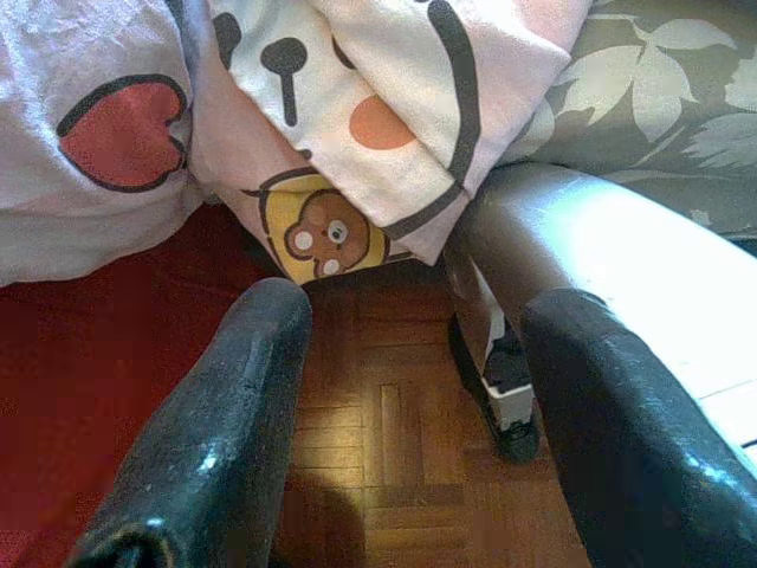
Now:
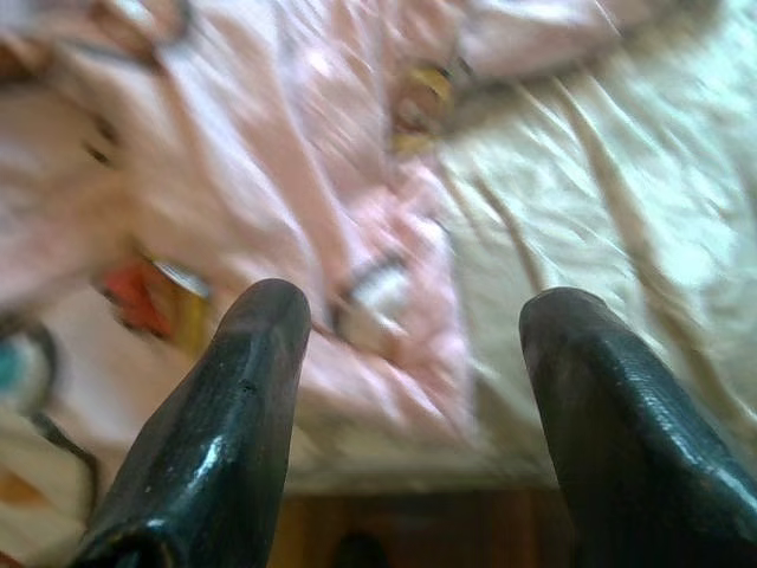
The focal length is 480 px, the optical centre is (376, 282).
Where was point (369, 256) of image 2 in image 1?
out of view
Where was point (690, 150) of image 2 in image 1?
out of view
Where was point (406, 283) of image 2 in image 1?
out of view
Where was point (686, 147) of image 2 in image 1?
out of view
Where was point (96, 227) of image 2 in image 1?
out of view
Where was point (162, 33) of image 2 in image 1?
out of view
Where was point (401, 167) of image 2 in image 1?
out of view
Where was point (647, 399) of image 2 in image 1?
on the gripper
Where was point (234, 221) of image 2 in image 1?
out of view
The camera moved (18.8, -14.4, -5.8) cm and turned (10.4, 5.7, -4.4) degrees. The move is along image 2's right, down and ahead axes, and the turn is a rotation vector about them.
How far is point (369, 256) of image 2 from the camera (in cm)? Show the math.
Match in image 1: out of view, so can't triangulate
Depth by eye ~ 31.1 cm
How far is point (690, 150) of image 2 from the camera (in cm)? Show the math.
Match in image 1: out of view, so can't triangulate
Depth by eye ~ 39.0 cm
